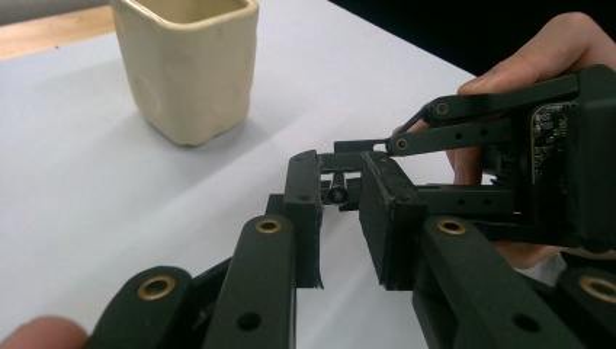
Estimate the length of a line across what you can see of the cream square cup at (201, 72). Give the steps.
Actual size ≈ 9.6 cm
Opposite edges: (127, 72), (253, 72)
Size in the image = 253 - 127 = 126 px
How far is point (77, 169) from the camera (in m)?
0.235
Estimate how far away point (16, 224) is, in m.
0.201
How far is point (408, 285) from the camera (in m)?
0.081
